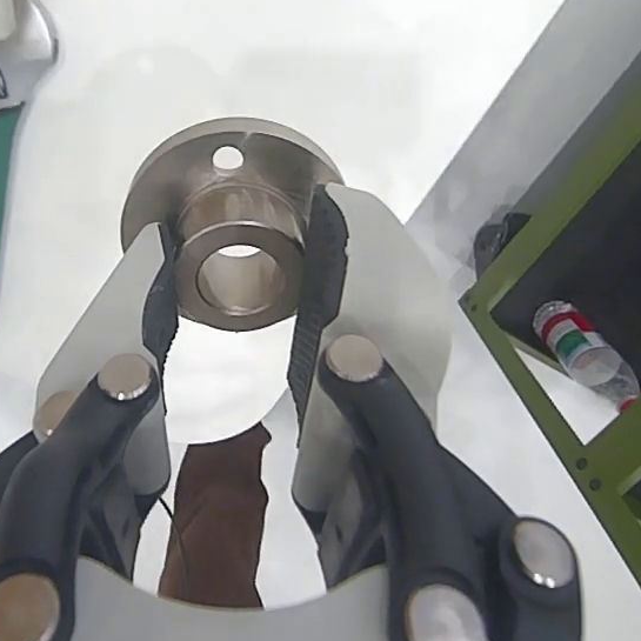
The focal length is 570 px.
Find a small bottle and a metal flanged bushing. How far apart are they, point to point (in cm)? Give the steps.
Small bottle: pixel (581, 351), depth ≈ 72.2 cm
Metal flanged bushing: pixel (232, 187), depth ≈ 12.7 cm
Gap across the image ≈ 47.5 cm
Depth gap = 72.2 - 12.7 = 59.5 cm
Straight-line distance = √(gap across the image² + depth gap²) = √(47.5² + 59.5²) = 76.1 cm
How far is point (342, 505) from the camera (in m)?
0.083
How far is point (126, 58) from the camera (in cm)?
21.2
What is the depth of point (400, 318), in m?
0.097
